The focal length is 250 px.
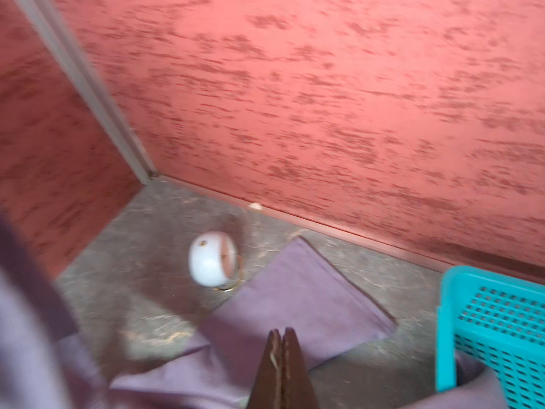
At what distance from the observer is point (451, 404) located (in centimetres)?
24.3

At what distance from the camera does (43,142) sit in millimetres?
496

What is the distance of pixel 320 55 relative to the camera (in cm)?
29.1

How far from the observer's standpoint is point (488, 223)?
352mm

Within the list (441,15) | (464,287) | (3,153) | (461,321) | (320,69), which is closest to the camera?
(441,15)

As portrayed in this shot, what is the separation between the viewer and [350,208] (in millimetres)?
460

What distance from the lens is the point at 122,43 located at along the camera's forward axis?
42.5 cm

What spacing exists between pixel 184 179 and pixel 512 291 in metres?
0.679

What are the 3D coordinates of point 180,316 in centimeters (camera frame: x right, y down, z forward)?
(-16.2, 18.4, 43.9)

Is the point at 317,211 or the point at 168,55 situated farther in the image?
the point at 317,211

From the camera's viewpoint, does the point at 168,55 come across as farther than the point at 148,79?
No

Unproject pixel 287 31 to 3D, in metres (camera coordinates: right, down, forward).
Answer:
(0.018, -0.189, 0.289)

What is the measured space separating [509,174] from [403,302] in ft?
0.750

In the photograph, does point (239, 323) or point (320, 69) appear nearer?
point (320, 69)

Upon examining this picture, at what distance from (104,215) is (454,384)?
74.8cm

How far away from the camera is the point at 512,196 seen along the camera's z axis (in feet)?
1.011

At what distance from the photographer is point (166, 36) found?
1.222 feet

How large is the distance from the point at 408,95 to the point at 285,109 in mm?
162

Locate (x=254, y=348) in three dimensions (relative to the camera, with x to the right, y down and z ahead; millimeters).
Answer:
(-28, 212, 391)

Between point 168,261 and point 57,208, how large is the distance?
27.3 centimetres

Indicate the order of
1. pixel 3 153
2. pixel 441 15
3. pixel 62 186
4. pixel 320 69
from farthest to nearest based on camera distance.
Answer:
pixel 62 186
pixel 3 153
pixel 320 69
pixel 441 15

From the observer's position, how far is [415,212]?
15.68 inches

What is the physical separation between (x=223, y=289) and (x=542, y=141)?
474 millimetres
